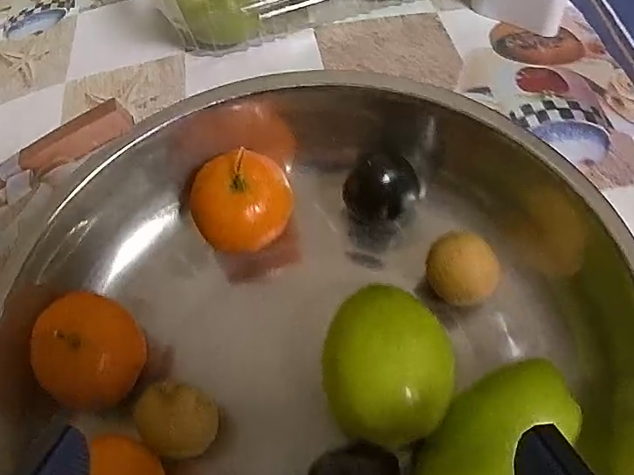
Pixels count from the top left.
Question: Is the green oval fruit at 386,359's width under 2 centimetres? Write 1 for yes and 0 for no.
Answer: 0

